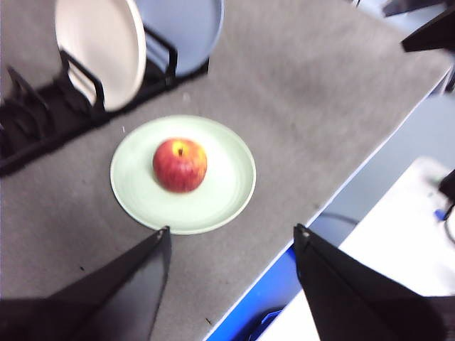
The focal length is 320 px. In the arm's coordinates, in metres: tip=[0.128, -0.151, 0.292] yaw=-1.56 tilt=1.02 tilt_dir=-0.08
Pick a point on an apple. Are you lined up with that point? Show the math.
Apple: pixel (179, 163)
Going straight down, the gripper lands: below the image
Offset right in the image ≈ -0.039 m
Offset up in the image ≈ 0.204 m
Image right, in the arm's axes = (cos(yaw), sin(yaw)) = (cos(-1.56), sin(-1.56)) = (0.011, -1.000)
Image up, in the arm's axes = (-sin(yaw), cos(yaw)) = (1.000, 0.011)
Move = offset right × image right + offset up × image up = -0.039 × (0.011, -1.000) + 0.204 × (1.000, 0.011) = (0.204, 0.041) m
Goal = tip + move = (0.128, -0.151) + (0.204, 0.041) = (0.332, -0.110) m
Length of the move = √(0.204² + 0.041²) = 0.208 m
Lined up (within 0.02 m)? 0.208 ≥ 0.02, so no
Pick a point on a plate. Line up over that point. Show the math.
Plate: pixel (221, 192)
Going straight down, the gripper lands: below the image
Offset right in the image ≈ 0.020 m
Offset up in the image ≈ 0.204 m
Image right, in the arm's axes = (cos(yaw), sin(yaw)) = (cos(-1.56), sin(-1.56)) = (0.011, -1.000)
Image up, in the arm's axes = (-sin(yaw), cos(yaw)) = (1.000, 0.011)
Move = offset right × image right + offset up × image up = 0.020 × (0.011, -1.000) + 0.204 × (1.000, 0.011) = (0.204, -0.018) m
Goal = tip + move = (0.128, -0.151) + (0.204, -0.018) = (0.332, -0.169) m
Length of the move = √(0.204² + (-0.018)²) = 0.205 m
Lined up already (within 0.02 m)? 0.205 ≥ 0.02, so no
